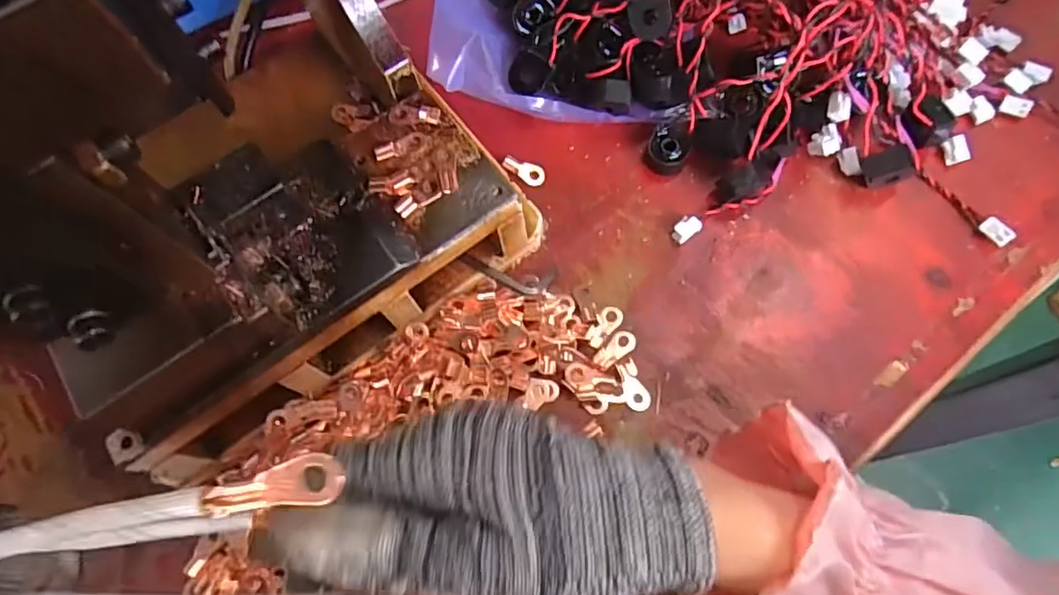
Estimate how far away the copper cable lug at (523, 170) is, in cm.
35.7
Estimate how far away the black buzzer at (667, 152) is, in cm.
34.8
